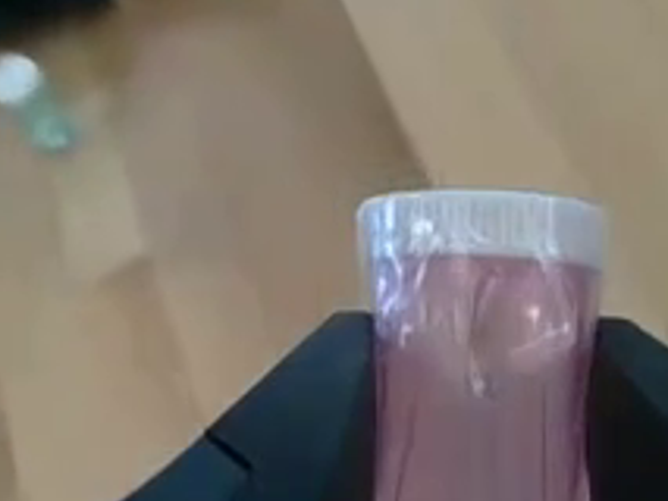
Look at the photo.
1. distance camera the spot at pixel x=327, y=142
A rough figure will do. Say it as you would aloud.
Fifty-six centimetres
2. The spot at pixel x=155, y=327 and the spot at pixel x=431, y=314: which is further from the camera?
The spot at pixel x=155, y=327
3. Compute the depth of the spot at pixel x=127, y=289 in camera coordinates. A rough figure will do. Say it as you would aloud.
Fifty-four centimetres
4. please estimate depth for the spot at pixel x=553, y=14
A rough figure will do. Say it as you would aloud.
Forty centimetres
5. How far into the scene is the spot at pixel x=399, y=430, counting from the camera? A rough figure will do. Say it as you would aloud.
Ten centimetres
6. How far does the spot at pixel x=446, y=333 lie from the point of view of this shot? A rough figure will do. Say it as you would aloud.
Ten centimetres
